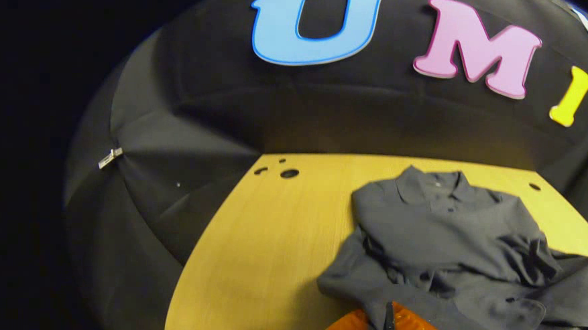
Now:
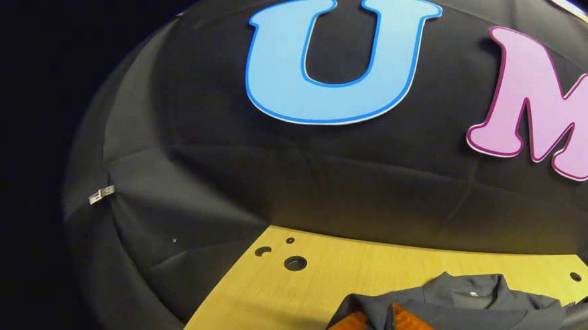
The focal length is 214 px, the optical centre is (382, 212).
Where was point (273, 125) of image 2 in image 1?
[272, 69]
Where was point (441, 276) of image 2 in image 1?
[409, 168]
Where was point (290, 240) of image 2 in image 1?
[282, 161]
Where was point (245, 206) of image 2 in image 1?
[242, 141]
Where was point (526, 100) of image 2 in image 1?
[457, 41]
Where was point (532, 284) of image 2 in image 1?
[492, 184]
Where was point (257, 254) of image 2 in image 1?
[255, 173]
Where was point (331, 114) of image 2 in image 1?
[316, 57]
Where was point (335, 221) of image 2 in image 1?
[320, 139]
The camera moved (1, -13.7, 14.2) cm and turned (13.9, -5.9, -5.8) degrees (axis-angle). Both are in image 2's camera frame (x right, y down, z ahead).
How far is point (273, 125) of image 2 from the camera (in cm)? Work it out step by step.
Match in image 1: (272, 69)
Lens distortion: too large to triangulate
Estimated depth ~ 31.9 cm
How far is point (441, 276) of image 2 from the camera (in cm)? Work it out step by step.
Match in image 1: (409, 168)
Lens distortion: too large to triangulate
Estimated depth ~ 44.0 cm
